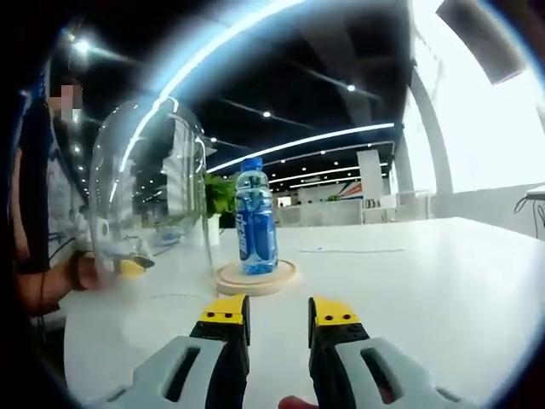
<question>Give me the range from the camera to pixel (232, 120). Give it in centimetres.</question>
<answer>Approx. 323.4 centimetres.</answer>
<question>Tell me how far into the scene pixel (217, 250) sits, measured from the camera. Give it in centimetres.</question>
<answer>Approx. 61.3 centimetres.</answer>
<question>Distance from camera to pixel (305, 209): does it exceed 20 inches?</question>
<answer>Yes.</answer>
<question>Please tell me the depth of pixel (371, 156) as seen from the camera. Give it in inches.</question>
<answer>Approx. 177.2 inches.</answer>
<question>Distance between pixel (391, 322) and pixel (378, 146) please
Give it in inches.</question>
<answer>Approx. 209.2 inches.</answer>
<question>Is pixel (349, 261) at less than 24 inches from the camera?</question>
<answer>Yes.</answer>
